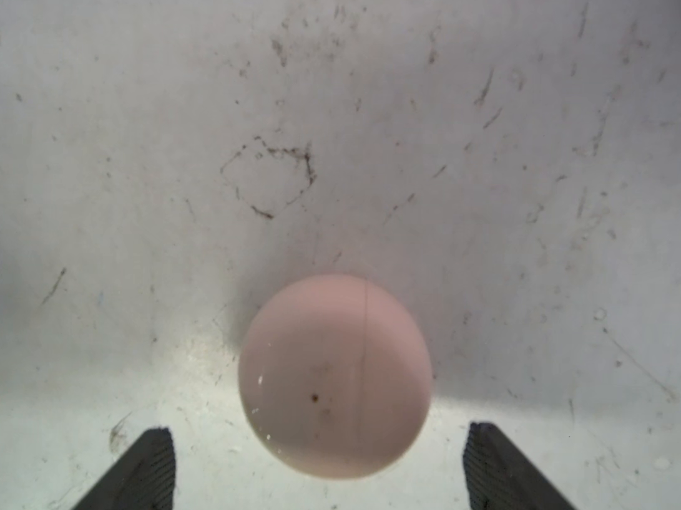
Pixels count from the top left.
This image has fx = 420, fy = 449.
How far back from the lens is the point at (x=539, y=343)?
approx. 0.122 m
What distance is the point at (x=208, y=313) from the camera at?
approx. 0.122 m
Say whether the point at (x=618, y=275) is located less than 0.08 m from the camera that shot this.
nope
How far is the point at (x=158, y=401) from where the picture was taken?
approx. 0.129 m
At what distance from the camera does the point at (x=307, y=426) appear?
approx. 0.104 m
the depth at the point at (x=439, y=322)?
approx. 0.121 m
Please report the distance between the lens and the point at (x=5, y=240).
approx. 0.118 m
